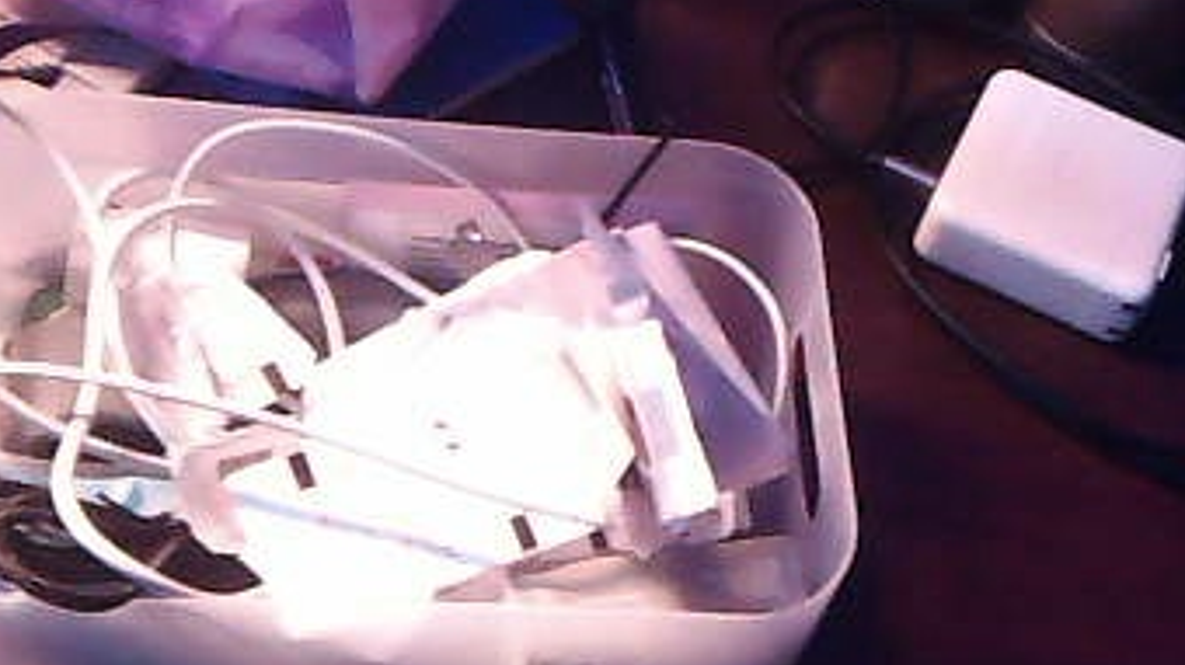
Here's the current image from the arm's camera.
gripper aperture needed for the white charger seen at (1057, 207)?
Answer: 7.9 cm.
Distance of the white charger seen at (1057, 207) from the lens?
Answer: 53.2 cm.
